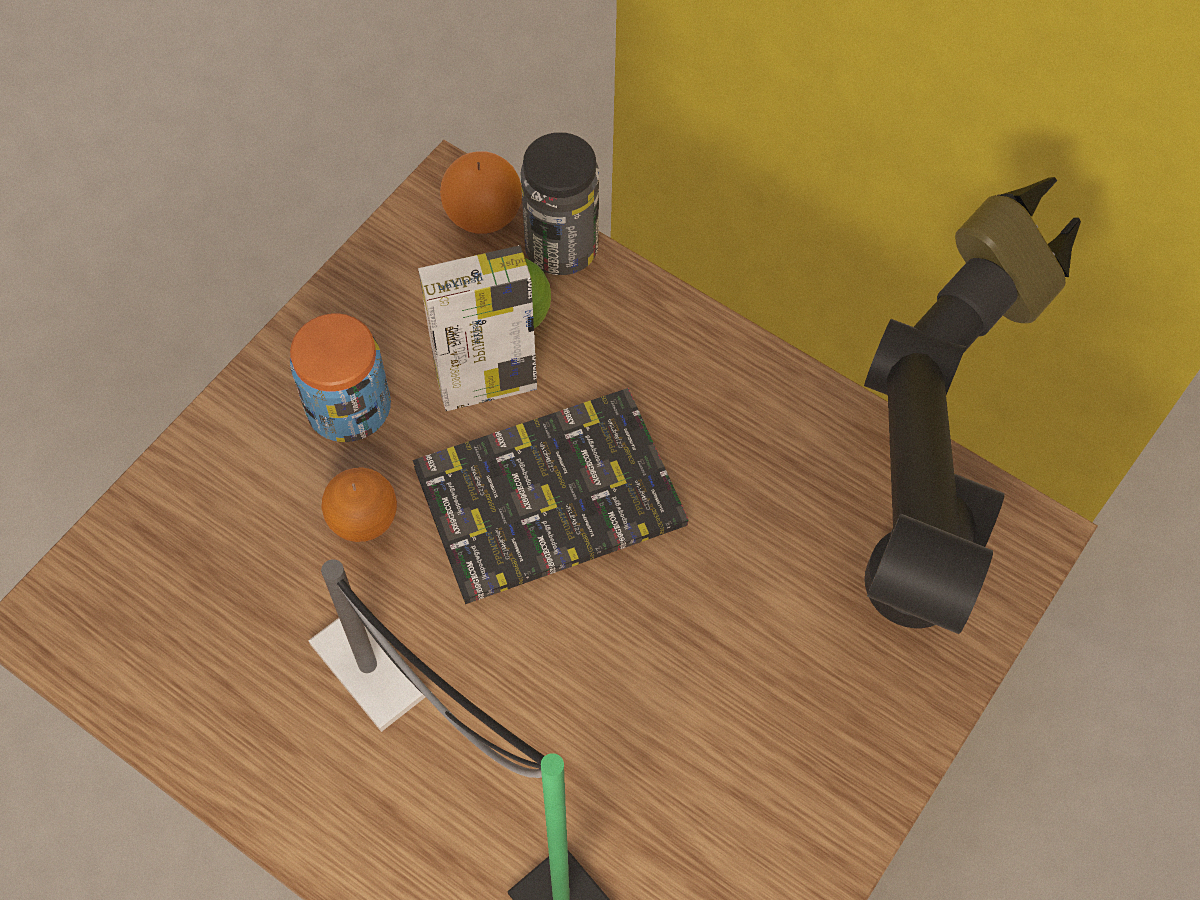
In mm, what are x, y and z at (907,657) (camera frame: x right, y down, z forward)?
(273, 184, 1362)

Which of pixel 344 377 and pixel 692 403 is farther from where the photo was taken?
pixel 692 403

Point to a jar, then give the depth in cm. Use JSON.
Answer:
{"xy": [340, 377], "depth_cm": 136.1}

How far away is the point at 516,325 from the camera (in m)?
1.372

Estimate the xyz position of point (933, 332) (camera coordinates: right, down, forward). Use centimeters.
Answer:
(30.4, -10.7, 139.9)

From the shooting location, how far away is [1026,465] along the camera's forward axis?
205.0cm

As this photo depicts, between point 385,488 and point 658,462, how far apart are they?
25.4 centimetres

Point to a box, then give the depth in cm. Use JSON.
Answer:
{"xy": [481, 326], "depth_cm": 135.7}

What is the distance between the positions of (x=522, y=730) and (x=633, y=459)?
27.5 centimetres

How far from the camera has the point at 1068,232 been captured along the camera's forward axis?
147.9 centimetres

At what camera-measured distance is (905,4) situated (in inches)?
61.13

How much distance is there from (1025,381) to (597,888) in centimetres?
95.5

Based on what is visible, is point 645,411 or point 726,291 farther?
point 726,291

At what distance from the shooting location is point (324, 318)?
139.0 cm

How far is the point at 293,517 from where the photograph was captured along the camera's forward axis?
1419mm

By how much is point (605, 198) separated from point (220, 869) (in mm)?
1280

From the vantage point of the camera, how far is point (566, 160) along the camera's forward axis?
4.702 ft

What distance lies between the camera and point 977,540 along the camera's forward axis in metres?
1.225

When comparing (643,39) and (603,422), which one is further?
(643,39)
